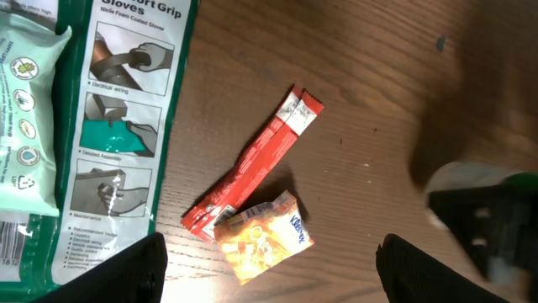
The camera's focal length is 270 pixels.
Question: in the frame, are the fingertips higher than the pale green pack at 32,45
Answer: No.

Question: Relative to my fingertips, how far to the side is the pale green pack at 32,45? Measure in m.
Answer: Left 0.138 m.

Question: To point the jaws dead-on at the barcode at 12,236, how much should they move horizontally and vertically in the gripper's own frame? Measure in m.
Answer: Left 0.181 m / down 0.065 m.

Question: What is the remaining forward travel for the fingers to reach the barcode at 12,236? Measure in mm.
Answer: 73 mm.

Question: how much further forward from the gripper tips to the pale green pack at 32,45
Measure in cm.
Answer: 9.6 cm.

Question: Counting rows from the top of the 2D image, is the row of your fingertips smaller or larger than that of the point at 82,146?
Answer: Larger.

